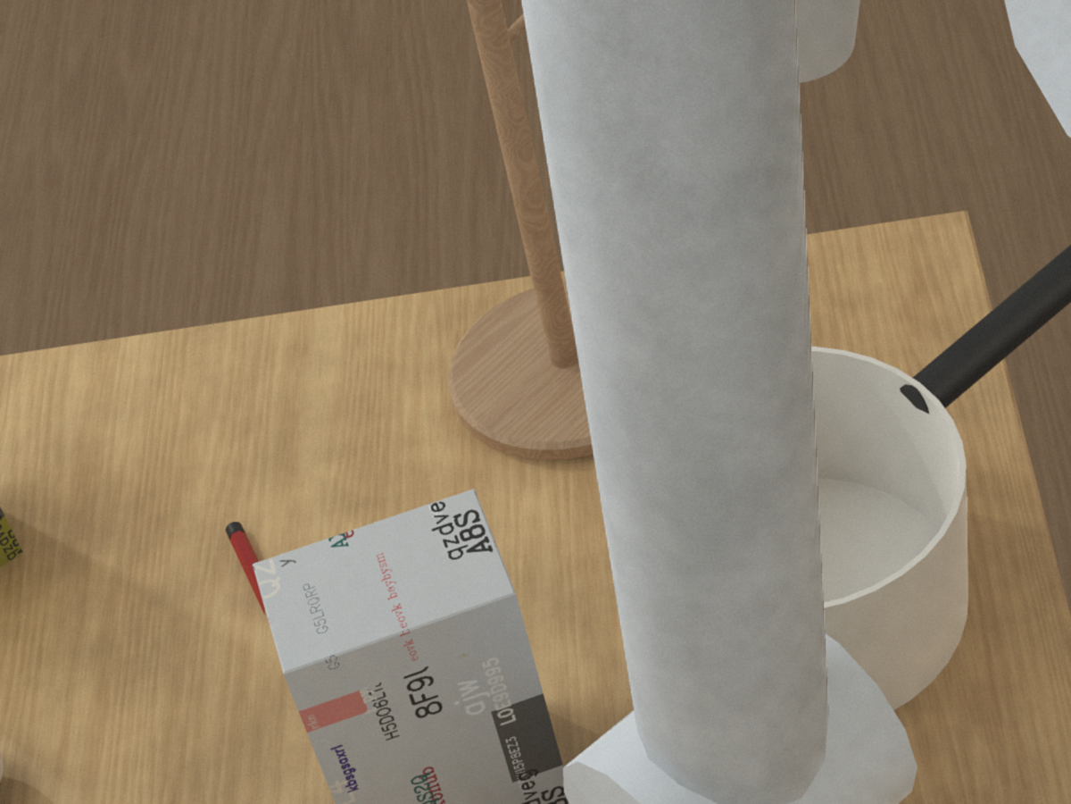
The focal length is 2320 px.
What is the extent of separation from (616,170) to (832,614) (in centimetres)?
41.6

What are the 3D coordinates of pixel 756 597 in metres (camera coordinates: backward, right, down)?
(-0.820, 0.078, 0.069)

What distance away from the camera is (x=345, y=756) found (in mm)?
1021

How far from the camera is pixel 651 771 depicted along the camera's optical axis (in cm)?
92.5

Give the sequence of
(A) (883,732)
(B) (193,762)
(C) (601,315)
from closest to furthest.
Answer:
(C) (601,315), (A) (883,732), (B) (193,762)

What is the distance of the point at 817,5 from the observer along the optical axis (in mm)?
1187

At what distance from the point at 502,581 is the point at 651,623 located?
158 millimetres

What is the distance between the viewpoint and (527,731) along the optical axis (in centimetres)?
104.6

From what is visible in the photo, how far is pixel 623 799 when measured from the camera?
930 millimetres

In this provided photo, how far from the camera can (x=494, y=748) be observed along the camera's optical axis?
104.7 centimetres

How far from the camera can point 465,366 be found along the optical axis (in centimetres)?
129.9

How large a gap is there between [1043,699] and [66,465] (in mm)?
564

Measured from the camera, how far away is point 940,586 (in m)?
1.070

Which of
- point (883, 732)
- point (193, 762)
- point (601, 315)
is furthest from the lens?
point (193, 762)

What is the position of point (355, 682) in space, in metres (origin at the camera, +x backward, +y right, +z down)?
(-0.991, -0.077, 0.120)

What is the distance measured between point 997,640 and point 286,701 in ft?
1.161

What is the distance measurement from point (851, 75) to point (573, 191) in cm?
183.2

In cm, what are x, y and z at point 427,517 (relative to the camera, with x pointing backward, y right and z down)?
(-102.2, -4.8, 5.1)

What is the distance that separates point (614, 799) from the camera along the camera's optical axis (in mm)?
939

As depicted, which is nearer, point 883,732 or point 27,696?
point 883,732

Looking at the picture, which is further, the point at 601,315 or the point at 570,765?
the point at 570,765

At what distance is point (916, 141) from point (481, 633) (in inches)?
58.63
